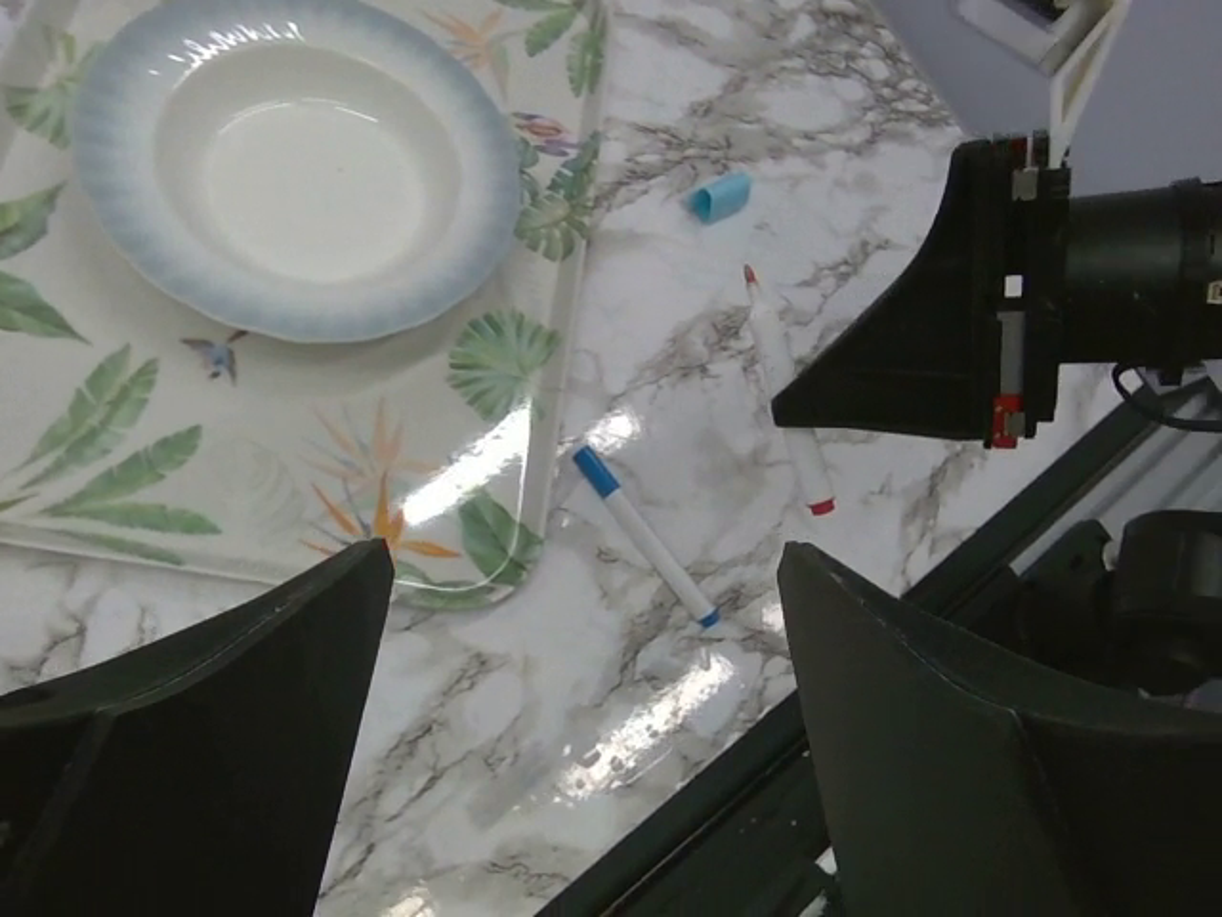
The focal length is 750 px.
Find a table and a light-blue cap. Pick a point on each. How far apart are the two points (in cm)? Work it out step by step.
Table: pixel (667, 344), depth: about 46.8 cm
Light-blue cap: pixel (722, 197), depth: about 49.6 cm
Gap across the image: about 11.0 cm
Depth gap = 49.6 - 46.8 = 2.8 cm
Straight-line distance = sqrt(gap across the image^2 + depth gap^2) = sqrt(11.0^2 + 2.8^2) = 11.4 cm
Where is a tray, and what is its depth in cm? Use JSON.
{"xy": [115, 516], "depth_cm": 33.8}
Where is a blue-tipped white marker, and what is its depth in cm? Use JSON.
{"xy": [644, 541], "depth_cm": 41.6}
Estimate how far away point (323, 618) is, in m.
0.116
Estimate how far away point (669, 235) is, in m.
0.494
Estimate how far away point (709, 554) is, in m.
0.435
